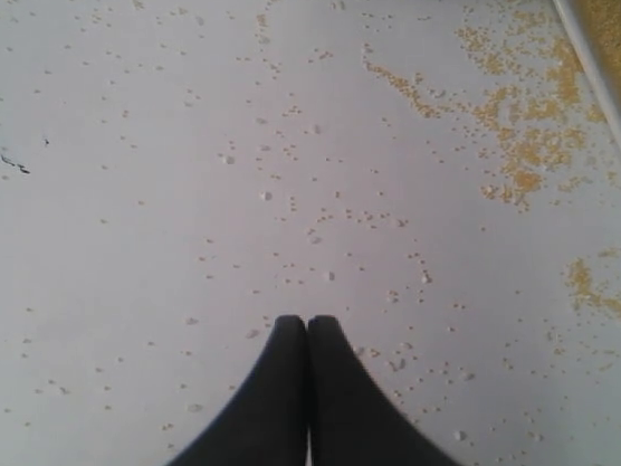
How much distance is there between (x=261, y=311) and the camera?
258mm

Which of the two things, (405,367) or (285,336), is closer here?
(285,336)

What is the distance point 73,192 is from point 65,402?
9.1 cm

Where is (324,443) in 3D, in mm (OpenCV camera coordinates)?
(2, 27, 74)

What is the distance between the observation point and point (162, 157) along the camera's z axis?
0.852 ft

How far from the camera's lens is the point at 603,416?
0.28m

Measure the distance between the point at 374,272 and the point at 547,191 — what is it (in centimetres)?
10.7

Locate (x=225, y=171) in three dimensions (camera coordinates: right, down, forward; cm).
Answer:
(-4.2, -3.0, 26.5)

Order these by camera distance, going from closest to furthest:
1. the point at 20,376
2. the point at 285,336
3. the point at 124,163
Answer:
1. the point at 285,336
2. the point at 20,376
3. the point at 124,163

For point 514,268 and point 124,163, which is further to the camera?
point 514,268

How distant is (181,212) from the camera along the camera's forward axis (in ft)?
0.84

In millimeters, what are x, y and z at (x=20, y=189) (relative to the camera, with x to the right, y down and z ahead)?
(-129, -20, 244)

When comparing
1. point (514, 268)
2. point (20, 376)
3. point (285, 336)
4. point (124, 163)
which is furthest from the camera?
point (514, 268)

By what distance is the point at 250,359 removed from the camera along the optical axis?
0.25 m

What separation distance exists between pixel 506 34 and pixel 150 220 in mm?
220

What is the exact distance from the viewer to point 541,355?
284mm

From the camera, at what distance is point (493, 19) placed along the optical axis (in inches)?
12.17

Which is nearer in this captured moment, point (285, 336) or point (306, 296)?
point (285, 336)

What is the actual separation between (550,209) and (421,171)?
73 millimetres

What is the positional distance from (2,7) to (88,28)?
0.04m

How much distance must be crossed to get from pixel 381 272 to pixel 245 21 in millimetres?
145

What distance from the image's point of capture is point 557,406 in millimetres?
281

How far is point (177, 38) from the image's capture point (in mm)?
270
